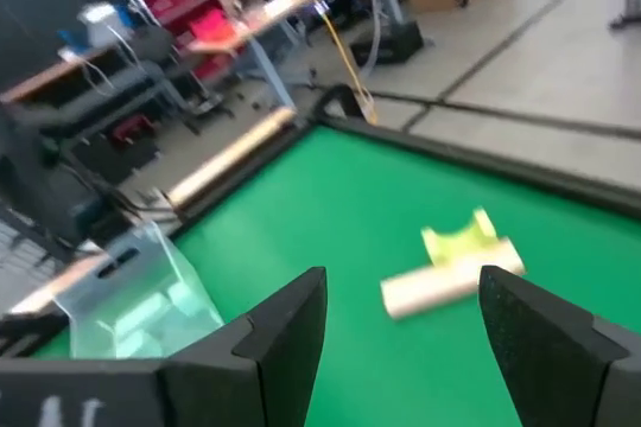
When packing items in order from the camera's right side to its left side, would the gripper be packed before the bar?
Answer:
No.
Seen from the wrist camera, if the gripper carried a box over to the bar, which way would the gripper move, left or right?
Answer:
Right.
